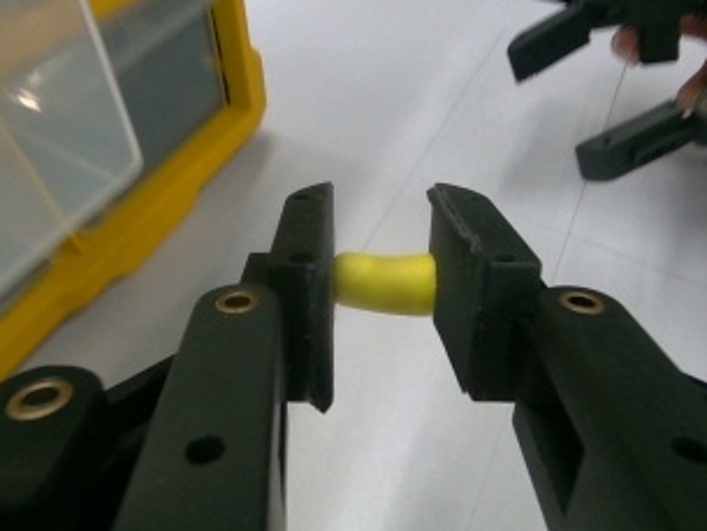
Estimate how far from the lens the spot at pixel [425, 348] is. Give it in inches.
About 9.0 inches
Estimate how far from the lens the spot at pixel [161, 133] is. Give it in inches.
About 9.7 inches
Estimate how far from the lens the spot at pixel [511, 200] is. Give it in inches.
About 11.3 inches
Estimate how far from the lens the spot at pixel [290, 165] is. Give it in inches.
About 11.7 inches
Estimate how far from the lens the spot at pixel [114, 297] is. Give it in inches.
About 9.4 inches
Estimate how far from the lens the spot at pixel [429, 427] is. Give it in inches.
About 8.2 inches
